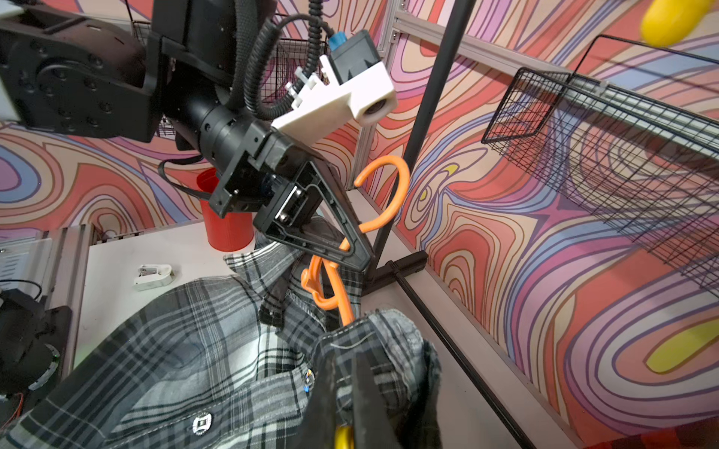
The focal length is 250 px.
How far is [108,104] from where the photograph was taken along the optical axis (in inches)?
6.73

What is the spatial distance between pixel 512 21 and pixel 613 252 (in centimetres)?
40.7

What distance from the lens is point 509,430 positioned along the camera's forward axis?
432 millimetres

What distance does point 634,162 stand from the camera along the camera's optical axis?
359mm

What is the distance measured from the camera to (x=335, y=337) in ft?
0.45

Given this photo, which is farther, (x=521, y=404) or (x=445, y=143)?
(x=445, y=143)

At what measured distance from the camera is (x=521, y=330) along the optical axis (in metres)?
0.54

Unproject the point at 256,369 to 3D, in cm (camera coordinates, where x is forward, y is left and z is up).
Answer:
(19.5, 7.0, -10.5)

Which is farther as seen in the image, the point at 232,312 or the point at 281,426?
the point at 232,312

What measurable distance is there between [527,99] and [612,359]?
1.439 feet

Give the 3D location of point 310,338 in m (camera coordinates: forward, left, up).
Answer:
(0.194, 0.029, -0.082)

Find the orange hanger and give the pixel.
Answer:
(404,182)

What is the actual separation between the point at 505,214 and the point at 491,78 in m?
0.26

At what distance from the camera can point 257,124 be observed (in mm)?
159

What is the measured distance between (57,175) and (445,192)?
2.753 feet

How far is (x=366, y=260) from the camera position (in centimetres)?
17.5

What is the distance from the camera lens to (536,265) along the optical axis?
1.630 feet

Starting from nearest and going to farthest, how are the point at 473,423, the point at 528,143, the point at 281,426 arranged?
the point at 281,426 → the point at 473,423 → the point at 528,143
